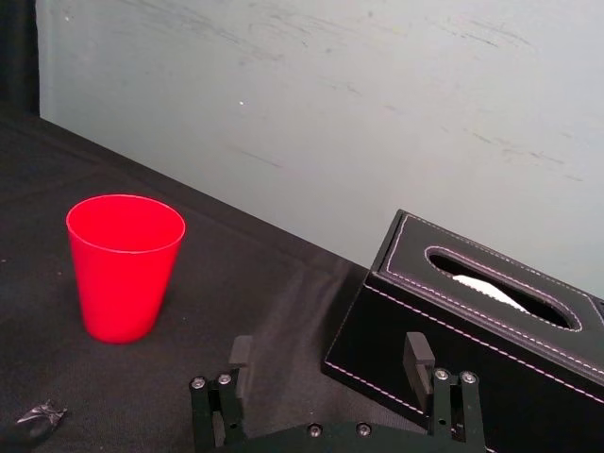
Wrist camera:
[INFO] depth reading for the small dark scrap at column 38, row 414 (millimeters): 189
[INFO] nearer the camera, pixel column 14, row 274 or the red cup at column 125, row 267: red cup at column 125, row 267
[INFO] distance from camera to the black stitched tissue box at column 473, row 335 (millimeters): 217
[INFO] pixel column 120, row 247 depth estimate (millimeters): 263
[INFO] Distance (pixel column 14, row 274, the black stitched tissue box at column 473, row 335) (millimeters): 310
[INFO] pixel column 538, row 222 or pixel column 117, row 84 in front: pixel column 538, row 222
